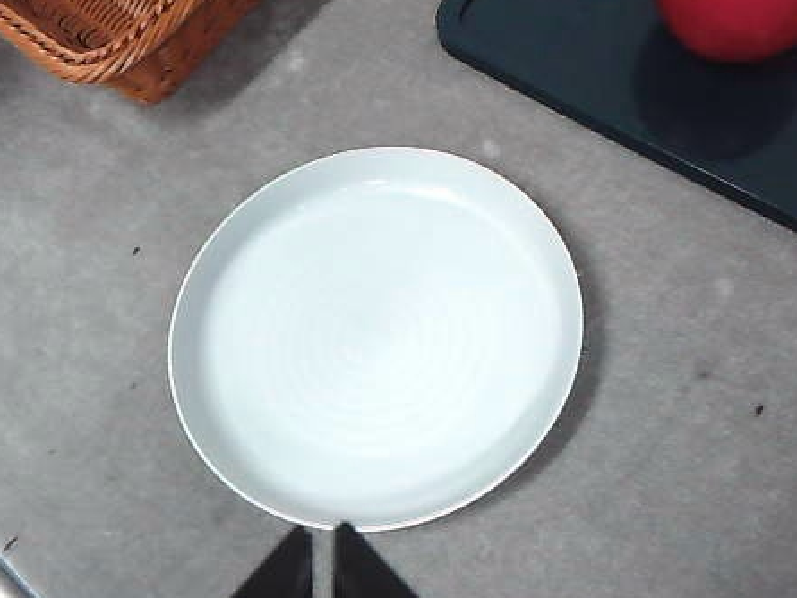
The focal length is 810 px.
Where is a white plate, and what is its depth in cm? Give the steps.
Pixel: (378, 324)
Opposite edges: (171, 339), (581, 339)
Size in the image = 581 - 171 = 410 px
Real size: about 18.4 cm
Depth = focal length * real size / size in the image = 810 * 18.4 / 410 = 36.4 cm
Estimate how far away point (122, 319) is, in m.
0.411
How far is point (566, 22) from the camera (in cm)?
40.8
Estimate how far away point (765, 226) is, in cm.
34.8
